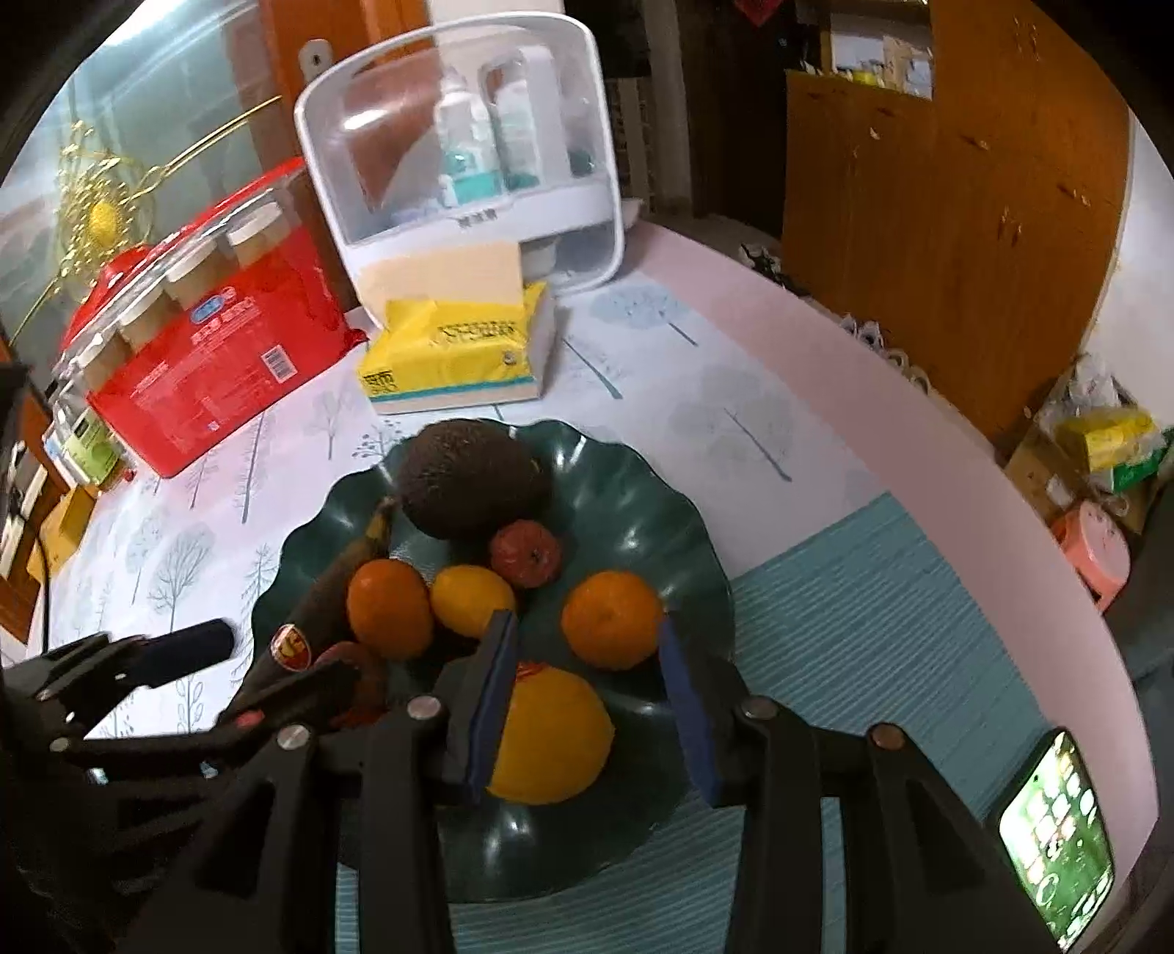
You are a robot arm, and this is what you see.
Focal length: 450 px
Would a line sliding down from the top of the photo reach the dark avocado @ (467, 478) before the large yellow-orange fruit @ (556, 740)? yes
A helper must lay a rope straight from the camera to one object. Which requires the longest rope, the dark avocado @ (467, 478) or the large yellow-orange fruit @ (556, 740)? the dark avocado
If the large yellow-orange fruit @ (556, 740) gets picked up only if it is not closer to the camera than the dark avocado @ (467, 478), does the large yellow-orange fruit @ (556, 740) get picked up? no
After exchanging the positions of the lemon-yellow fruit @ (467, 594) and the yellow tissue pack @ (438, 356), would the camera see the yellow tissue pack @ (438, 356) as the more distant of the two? no
